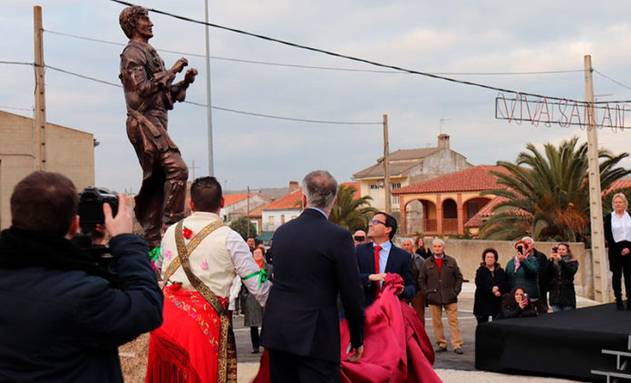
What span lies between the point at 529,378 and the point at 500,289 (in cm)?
266

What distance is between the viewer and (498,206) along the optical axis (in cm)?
2959

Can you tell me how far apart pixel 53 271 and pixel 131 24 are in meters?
5.27

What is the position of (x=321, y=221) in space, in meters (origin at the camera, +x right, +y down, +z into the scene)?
(0.04, 0.19, 4.41)

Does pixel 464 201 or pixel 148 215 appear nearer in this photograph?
pixel 148 215

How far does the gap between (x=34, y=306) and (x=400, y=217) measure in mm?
52748

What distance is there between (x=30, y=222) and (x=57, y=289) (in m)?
0.24

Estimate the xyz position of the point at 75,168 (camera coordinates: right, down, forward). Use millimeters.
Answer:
(-11356, -1095, 33062)

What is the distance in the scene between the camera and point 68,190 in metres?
2.37

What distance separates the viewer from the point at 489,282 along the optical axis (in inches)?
446

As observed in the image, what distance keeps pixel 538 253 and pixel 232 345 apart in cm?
868

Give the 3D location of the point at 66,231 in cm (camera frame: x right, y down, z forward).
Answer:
(-85, 14, 237)

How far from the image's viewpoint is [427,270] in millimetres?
11719

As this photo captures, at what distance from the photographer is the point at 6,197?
3062 cm

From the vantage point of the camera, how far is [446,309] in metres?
11.6

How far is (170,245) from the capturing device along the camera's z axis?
182 inches

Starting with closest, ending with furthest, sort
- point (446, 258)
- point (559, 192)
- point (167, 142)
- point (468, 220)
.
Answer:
point (167, 142) → point (446, 258) → point (559, 192) → point (468, 220)

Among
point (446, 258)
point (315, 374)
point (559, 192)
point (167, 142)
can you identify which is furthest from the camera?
point (559, 192)

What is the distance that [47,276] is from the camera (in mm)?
2293

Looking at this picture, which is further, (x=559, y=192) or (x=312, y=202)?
(x=559, y=192)

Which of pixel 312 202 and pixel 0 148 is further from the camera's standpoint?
pixel 0 148

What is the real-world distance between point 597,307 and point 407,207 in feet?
196

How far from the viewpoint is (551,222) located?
27.0m
